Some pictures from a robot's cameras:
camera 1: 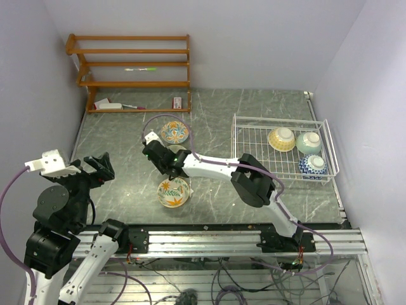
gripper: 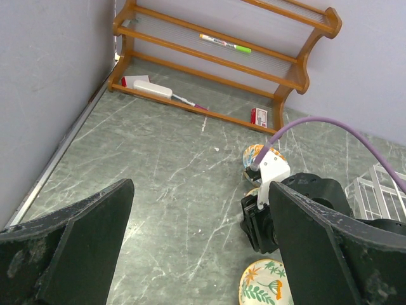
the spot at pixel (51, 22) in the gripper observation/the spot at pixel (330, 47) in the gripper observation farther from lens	The spot at pixel (330, 47) in the gripper observation.
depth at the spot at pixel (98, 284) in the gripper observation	4.1 in.
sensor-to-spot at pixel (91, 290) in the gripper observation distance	3.9 in.
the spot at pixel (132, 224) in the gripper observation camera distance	18.4 in.
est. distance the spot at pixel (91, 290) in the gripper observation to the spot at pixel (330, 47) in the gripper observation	30.8 in.
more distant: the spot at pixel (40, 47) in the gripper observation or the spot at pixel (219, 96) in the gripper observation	The spot at pixel (219, 96) in the gripper observation.
